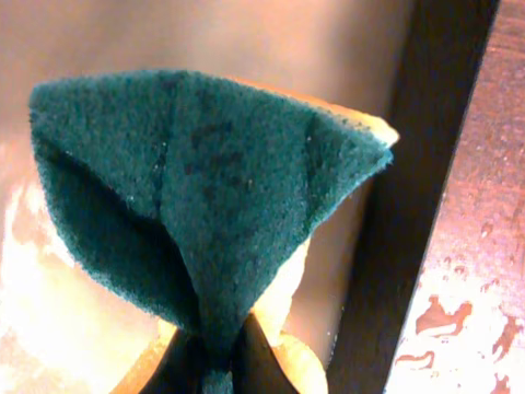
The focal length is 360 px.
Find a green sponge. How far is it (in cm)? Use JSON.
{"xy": [198, 170], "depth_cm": 7.6}
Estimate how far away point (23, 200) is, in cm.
14.6
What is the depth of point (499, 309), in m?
0.16
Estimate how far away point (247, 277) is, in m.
0.07
